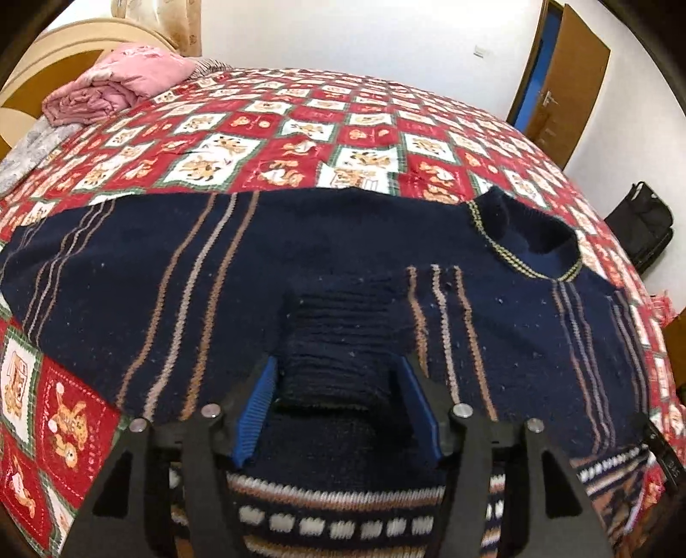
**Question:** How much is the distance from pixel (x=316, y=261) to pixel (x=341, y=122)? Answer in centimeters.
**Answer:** 32.4cm

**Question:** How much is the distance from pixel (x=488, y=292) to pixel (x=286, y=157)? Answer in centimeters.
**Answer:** 24.3cm

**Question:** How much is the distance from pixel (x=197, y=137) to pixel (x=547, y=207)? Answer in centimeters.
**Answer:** 56.4cm

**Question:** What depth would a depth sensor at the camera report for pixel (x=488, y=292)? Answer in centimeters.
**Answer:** Its depth is about 16.3cm.

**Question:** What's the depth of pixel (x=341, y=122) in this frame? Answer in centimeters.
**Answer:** About 36.4cm.

